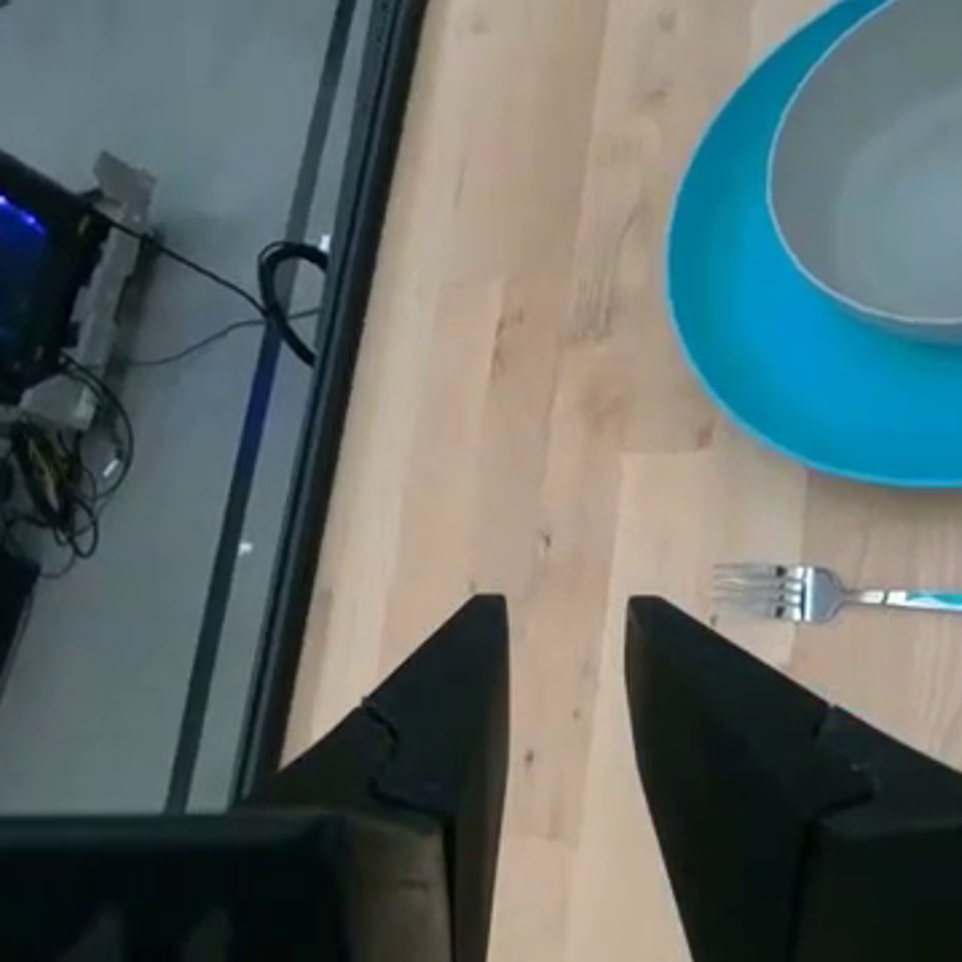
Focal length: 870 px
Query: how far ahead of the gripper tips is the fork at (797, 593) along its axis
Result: 245 mm
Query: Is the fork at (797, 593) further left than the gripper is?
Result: No
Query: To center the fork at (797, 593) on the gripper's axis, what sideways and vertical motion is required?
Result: 123 mm right, then 116 mm down
